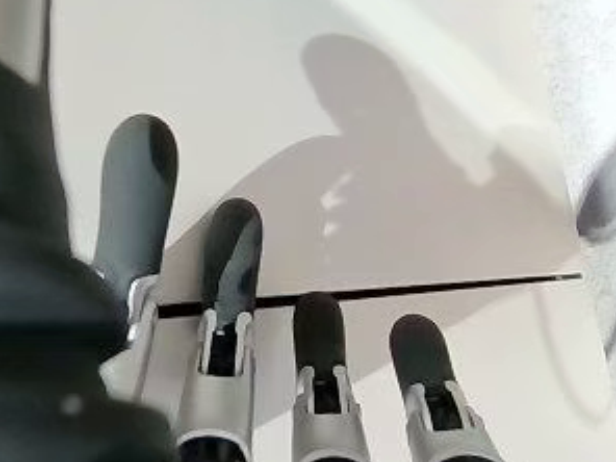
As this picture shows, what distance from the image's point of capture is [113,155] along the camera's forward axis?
0.138 m

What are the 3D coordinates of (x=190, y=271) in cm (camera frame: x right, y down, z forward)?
(-2.7, 1.0, 15.2)

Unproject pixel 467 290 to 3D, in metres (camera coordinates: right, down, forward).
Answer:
(0.072, 0.026, 0.307)

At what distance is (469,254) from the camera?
1.049ft

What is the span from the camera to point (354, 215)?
0.231 metres

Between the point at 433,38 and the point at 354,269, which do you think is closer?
the point at 354,269

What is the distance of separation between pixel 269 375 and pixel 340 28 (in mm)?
141

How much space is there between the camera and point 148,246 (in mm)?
134

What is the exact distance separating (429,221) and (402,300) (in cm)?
5.3

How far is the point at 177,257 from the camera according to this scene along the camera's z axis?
0.491ft

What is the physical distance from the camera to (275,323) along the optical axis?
17.8cm

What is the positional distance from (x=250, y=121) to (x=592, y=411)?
347 millimetres

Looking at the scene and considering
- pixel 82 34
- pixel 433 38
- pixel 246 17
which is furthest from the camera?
pixel 433 38

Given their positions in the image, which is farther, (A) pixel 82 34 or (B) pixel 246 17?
(B) pixel 246 17

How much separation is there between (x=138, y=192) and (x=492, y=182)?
0.281 metres

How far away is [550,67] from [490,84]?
0.230m

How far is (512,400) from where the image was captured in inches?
12.67

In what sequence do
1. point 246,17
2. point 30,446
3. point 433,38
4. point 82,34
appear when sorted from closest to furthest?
point 30,446 < point 82,34 < point 246,17 < point 433,38

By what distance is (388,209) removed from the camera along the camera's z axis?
25.7 centimetres

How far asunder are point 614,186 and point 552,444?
29.8 centimetres

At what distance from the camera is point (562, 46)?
60.4cm

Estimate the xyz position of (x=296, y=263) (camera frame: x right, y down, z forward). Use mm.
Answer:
(-3, 9, 194)
